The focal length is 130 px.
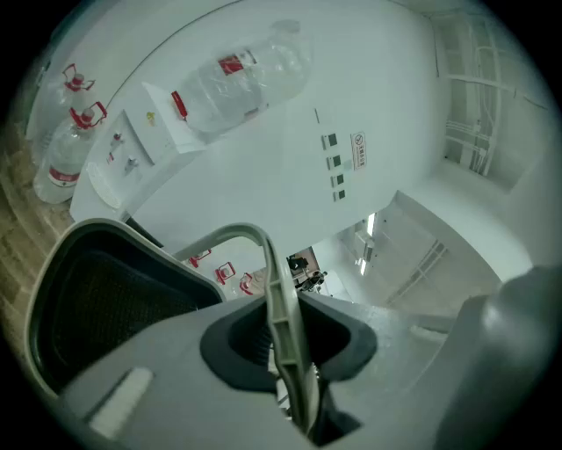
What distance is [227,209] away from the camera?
2.421 ft

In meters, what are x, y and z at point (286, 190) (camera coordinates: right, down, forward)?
(0.017, -0.206, 0.753)

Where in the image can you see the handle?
(284, 310)

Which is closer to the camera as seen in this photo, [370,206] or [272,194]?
[272,194]

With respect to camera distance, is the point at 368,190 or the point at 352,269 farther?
the point at 352,269

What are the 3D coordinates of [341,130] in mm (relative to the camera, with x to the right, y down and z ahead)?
(311, -518, 596)

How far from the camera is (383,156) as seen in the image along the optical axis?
73.7 cm

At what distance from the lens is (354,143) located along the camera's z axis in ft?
2.15

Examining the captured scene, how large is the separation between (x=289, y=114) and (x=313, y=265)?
4387mm

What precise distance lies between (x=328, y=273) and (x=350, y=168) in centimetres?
470.1

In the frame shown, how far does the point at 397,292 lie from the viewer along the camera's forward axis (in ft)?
10.87

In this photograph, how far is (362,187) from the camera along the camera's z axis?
2.842 feet

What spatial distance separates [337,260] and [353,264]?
0.63m

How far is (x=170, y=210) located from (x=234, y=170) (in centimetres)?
46.1

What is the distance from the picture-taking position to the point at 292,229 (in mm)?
956

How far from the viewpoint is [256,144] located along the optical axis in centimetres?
56.6

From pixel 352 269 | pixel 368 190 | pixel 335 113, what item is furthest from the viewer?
pixel 352 269

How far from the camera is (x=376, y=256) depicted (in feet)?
11.70
